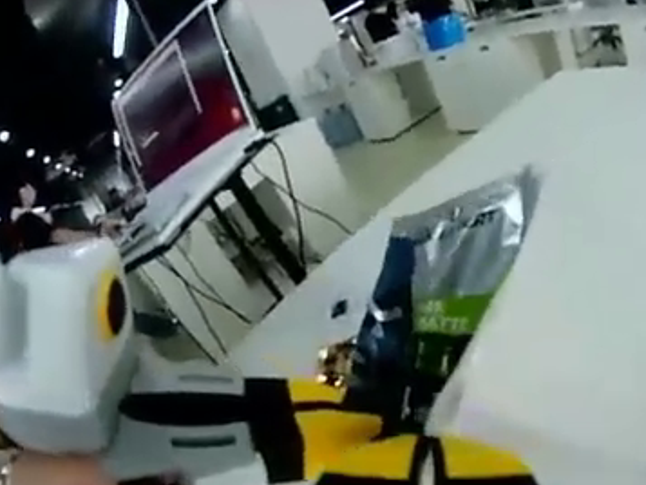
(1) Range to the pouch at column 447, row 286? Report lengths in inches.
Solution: About 6.3 inches from the camera.
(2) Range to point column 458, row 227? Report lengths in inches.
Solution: About 6.6 inches from the camera.
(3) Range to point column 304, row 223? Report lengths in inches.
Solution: About 84.5 inches from the camera.
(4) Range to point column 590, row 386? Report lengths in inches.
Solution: About 7.5 inches from the camera.
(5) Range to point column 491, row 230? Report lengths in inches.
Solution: About 5.9 inches from the camera.
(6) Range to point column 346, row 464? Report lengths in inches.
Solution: About 3.5 inches from the camera.
